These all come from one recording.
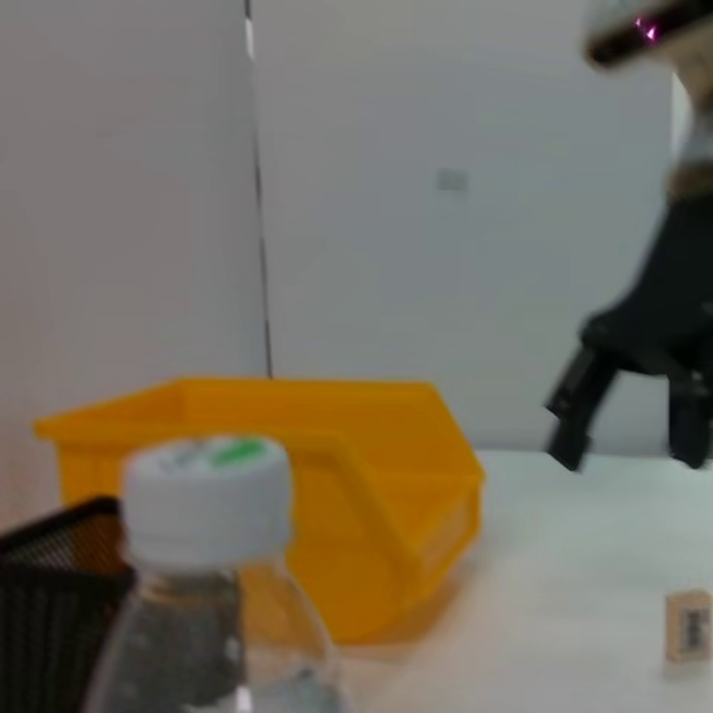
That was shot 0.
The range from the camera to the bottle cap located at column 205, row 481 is 16 centimeters.
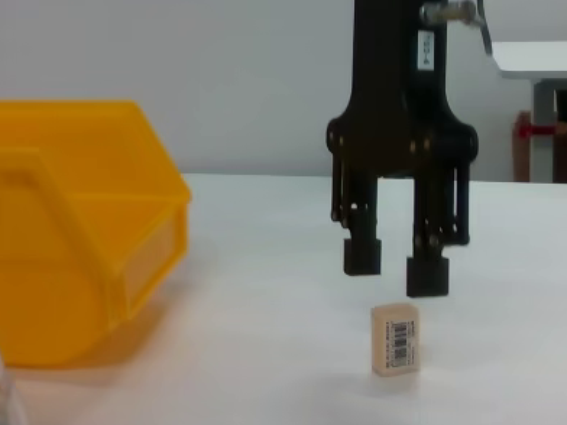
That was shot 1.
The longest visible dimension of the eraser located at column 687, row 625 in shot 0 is 4 centimeters.
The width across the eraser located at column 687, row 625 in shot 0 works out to 2 centimeters.
